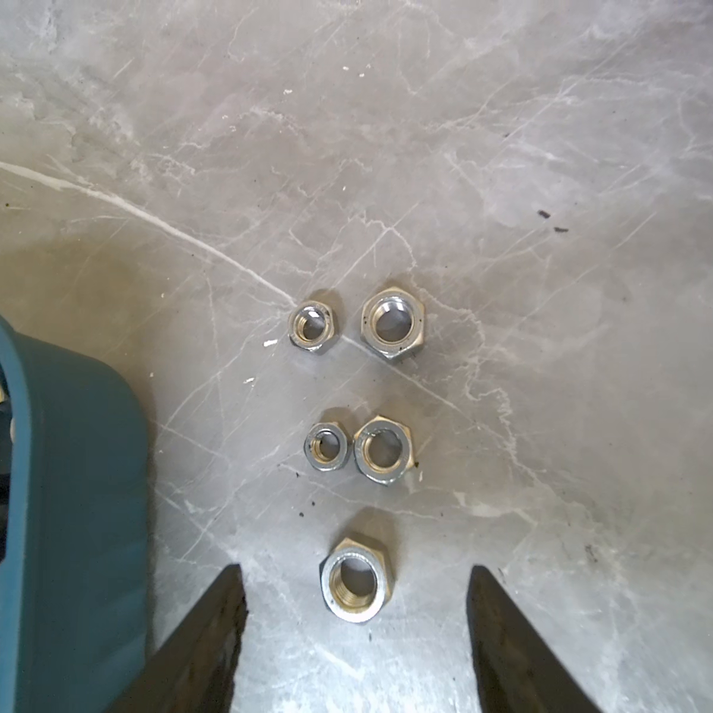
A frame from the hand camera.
Distance between end-effector fingertips and the loose nut @ (x=353, y=583)?
5.7 cm
